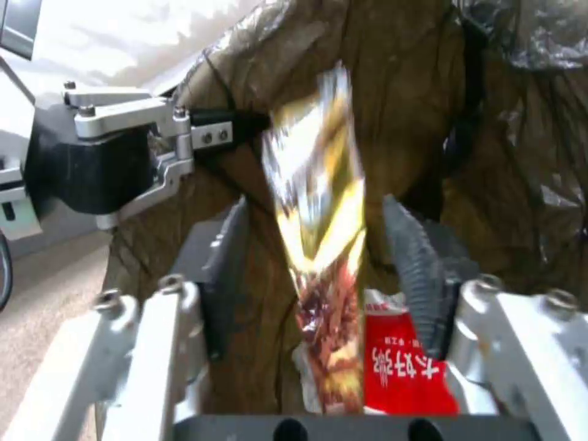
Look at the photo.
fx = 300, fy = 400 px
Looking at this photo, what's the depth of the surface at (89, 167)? The depth is 12.0 cm.
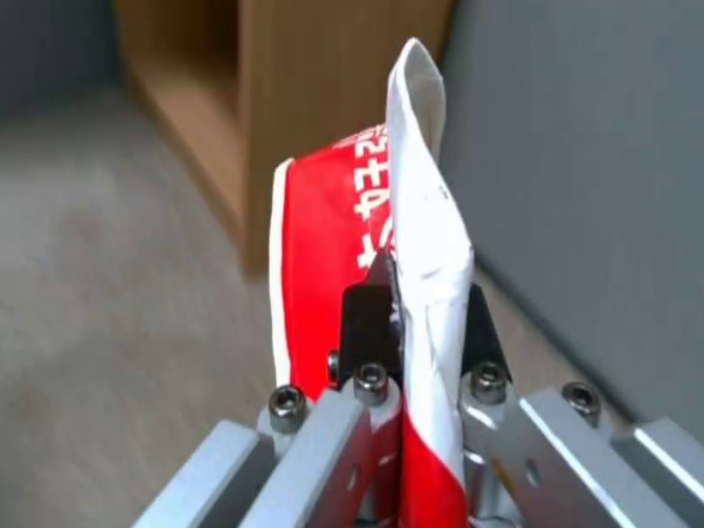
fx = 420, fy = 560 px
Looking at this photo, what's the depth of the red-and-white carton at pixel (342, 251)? The depth is 15.1 cm.
